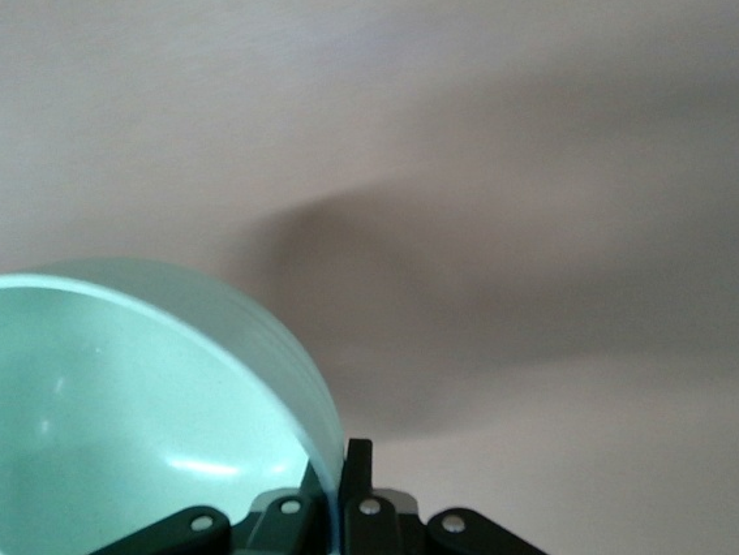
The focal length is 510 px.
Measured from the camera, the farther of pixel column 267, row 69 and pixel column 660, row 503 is pixel column 660, row 503.
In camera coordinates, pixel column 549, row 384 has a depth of 0.24 meters.
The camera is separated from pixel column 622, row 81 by 0.18 meters.
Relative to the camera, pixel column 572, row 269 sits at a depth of 0.21 meters.
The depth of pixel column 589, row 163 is 0.20 meters.
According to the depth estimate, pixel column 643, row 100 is 0.18 meters from the camera.
